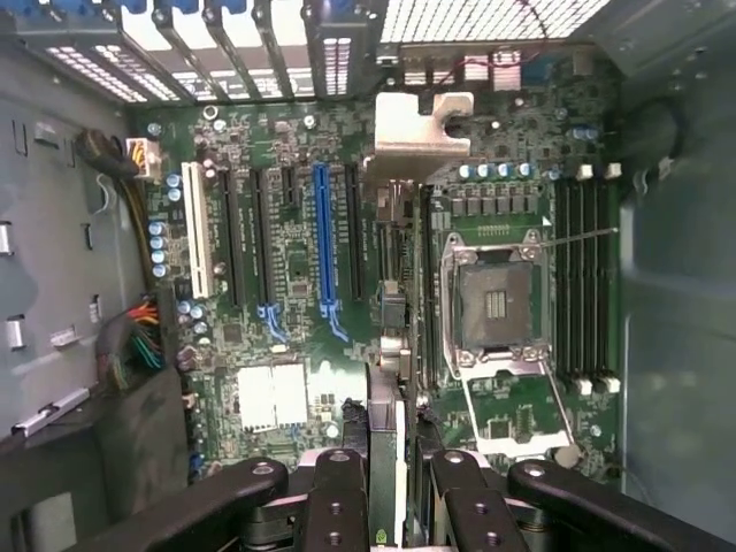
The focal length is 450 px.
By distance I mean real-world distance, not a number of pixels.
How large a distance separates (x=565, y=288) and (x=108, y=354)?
289 mm

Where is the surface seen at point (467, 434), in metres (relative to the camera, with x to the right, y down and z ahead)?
(0.071, 0.109, 0.321)

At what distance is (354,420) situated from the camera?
0.137m

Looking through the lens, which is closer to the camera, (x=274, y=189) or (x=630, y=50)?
(x=630, y=50)

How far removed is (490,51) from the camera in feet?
0.885

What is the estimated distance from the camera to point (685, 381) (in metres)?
0.262

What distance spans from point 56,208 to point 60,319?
5.3 cm

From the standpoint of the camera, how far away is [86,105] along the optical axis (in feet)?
0.799

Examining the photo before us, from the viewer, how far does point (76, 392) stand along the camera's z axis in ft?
0.715

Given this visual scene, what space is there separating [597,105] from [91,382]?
1.167 feet

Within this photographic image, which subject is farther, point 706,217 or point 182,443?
point 182,443

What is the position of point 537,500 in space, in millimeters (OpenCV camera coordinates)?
(35, 46, 93)

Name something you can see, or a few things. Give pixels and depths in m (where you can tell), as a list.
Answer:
- thin dark gpu card (391, 346)
- green motherboard (298, 286): 0.305 m

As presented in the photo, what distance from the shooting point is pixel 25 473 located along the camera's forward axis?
17.0cm

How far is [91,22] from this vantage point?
0.594 feet

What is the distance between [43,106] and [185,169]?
8.3 cm

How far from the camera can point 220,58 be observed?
0.221 meters

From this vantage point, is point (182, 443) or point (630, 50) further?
point (182, 443)
